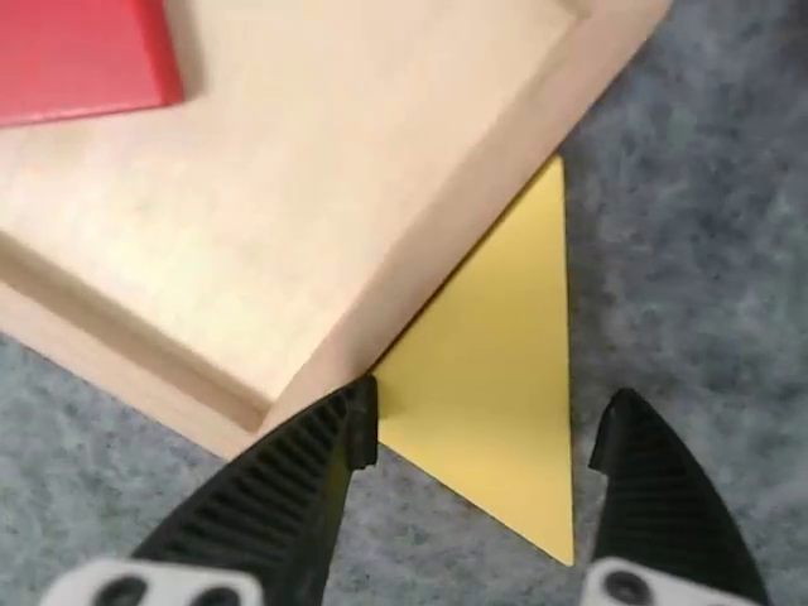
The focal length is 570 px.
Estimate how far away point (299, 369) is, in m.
0.12
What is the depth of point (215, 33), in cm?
10.1
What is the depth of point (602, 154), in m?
0.11
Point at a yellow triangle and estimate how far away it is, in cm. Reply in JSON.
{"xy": [505, 366], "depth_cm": 11.9}
